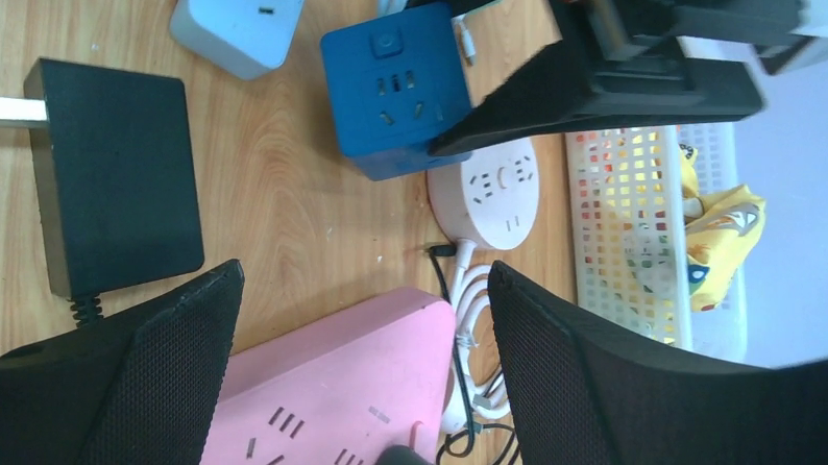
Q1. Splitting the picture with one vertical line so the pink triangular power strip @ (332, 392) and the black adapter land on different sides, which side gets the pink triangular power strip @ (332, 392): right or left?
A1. right

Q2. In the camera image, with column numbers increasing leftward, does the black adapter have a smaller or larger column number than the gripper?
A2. larger

